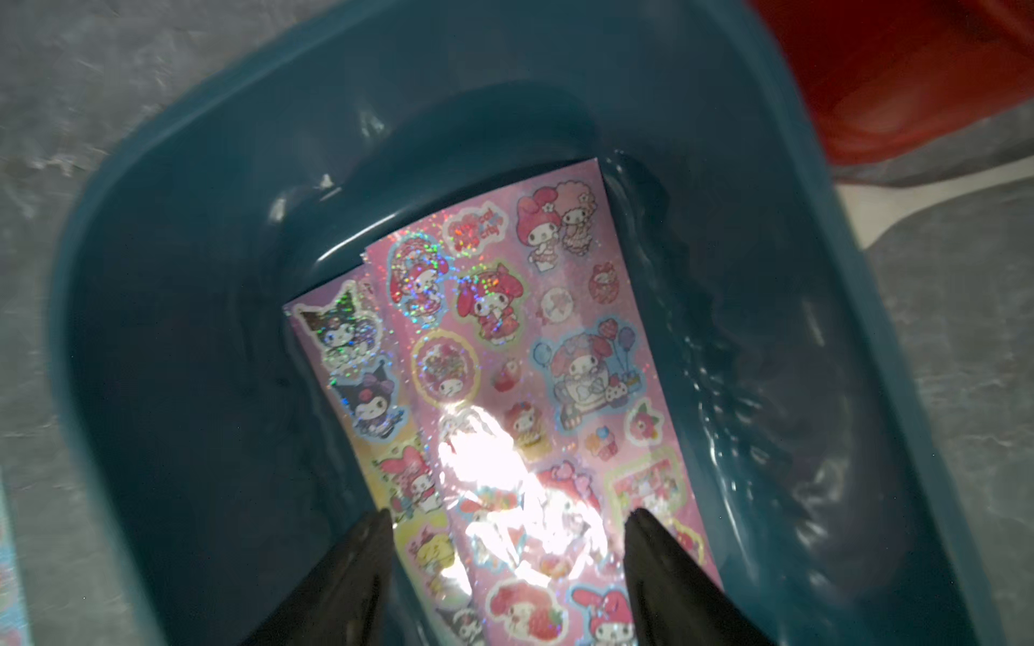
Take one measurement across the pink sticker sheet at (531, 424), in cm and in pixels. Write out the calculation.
Actual size: about 8.7 cm
Edge pixels: (428, 455), (660, 386)
Size in the image = sqrt((660 - 428)^2 + (455 - 386)^2) = 242 px
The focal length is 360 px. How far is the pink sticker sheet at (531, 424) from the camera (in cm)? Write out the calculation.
Distance = focal length * actual size / size in the image = 360 * 8.7 / 242 = 12.9 cm
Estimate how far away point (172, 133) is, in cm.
7.6
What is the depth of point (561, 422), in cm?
12.7
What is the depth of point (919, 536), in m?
0.074
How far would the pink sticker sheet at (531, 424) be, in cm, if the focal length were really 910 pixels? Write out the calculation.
Distance = focal length * actual size / size in the image = 910 * 8.7 / 242 = 32.7 cm
